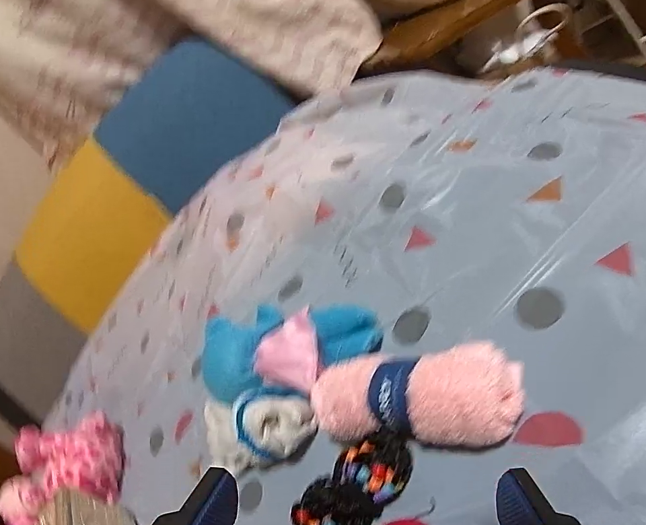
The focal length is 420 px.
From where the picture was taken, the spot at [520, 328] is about 0.224 metres away.
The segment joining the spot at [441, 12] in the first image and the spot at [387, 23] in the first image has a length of 0.201 metres.
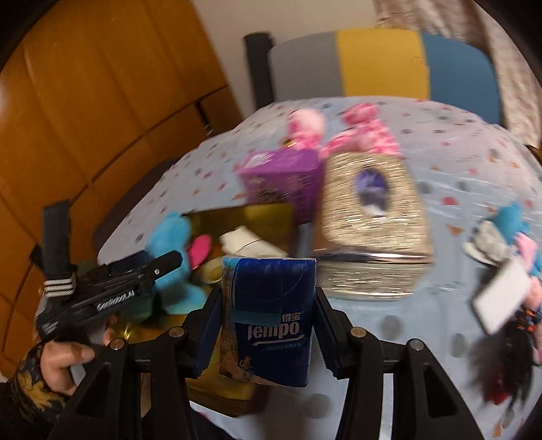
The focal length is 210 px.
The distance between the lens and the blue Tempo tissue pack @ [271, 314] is 0.099 metres.
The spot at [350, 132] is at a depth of 0.308 metres.
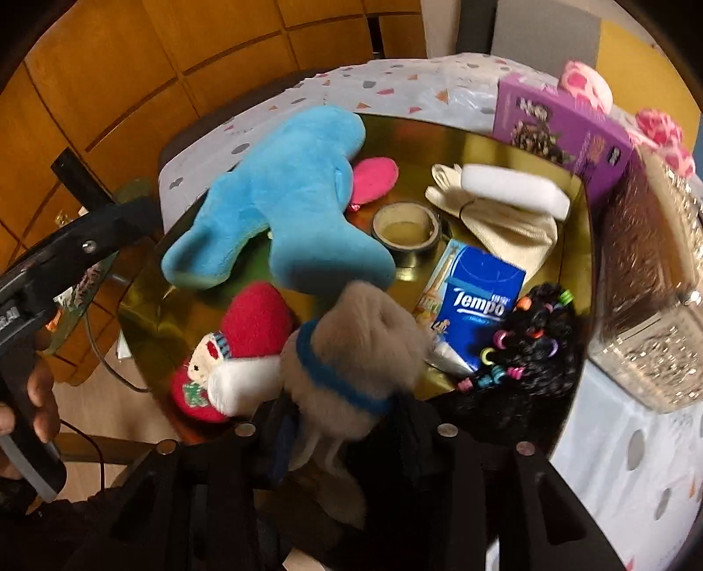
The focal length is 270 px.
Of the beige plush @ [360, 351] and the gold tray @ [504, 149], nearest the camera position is the beige plush.
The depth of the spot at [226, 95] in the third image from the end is 0.881 metres.
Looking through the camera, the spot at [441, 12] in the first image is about 0.821 metres away.
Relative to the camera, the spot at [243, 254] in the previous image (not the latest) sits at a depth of 0.292 metres.
